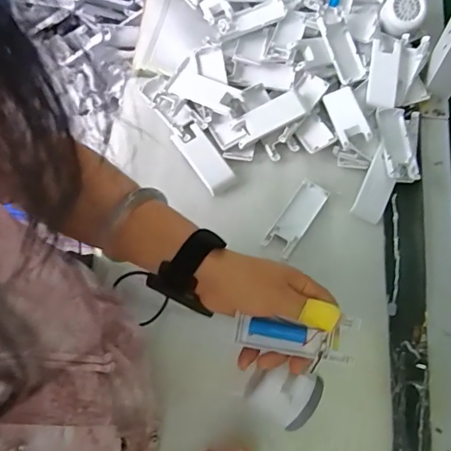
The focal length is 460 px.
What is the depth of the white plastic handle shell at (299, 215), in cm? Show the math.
Edges: (327, 190), (281, 260)
Actual size ≈ 10.6 cm
Size in pixels = √((327 - 281)² + (260 - 190)²) = 84 px
Distance = focal length × actual size / size in pixels = 460 × 10.6 / 84 = 58.0 cm
